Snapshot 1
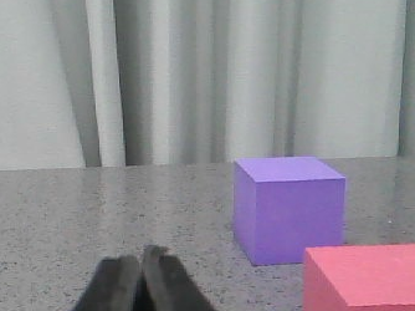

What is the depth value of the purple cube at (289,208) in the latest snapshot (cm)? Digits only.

40.6

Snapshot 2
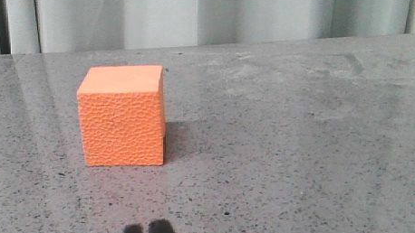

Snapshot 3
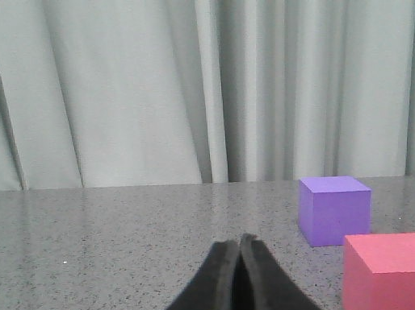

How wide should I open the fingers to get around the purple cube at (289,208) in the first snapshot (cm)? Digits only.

8.0

